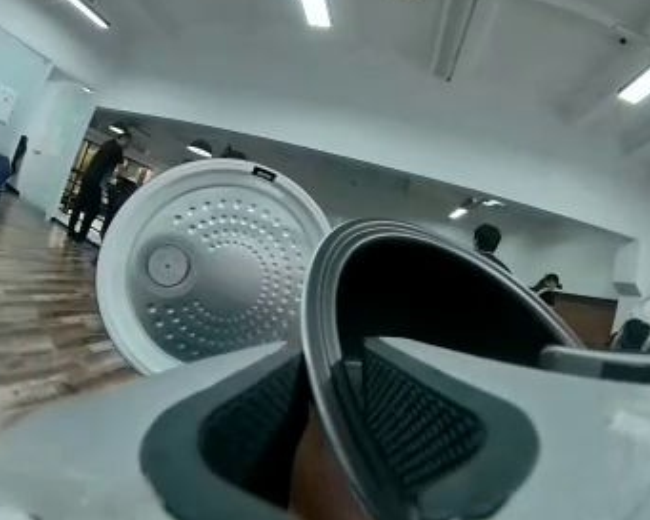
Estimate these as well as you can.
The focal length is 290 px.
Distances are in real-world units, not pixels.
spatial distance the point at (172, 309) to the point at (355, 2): 3.25 m
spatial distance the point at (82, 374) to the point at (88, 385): 0.10 m
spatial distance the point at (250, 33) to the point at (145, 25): 1.97 m
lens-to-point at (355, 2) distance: 2.16 m
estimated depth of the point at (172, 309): 0.29 m
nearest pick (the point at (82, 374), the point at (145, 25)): the point at (82, 374)
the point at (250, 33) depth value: 3.09 m
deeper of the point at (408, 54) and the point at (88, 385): the point at (408, 54)
